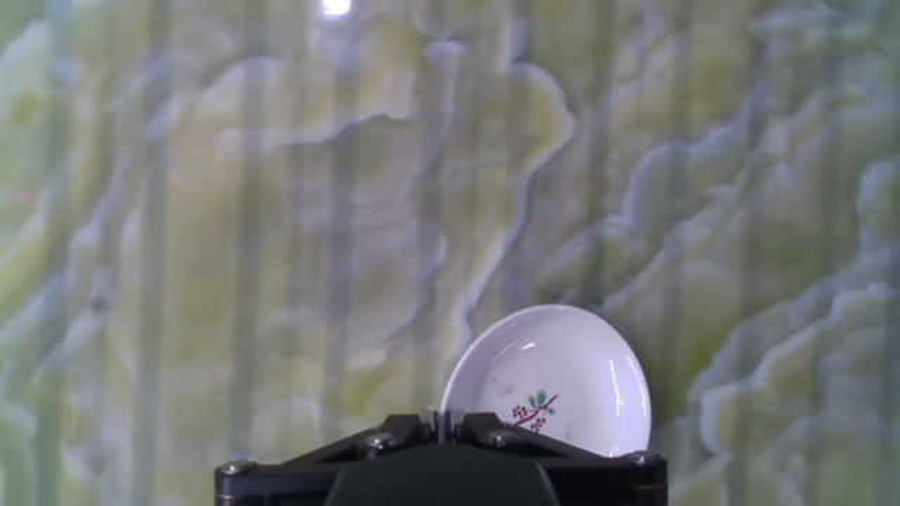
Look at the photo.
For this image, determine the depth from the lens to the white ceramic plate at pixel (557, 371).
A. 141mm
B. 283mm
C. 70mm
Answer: B
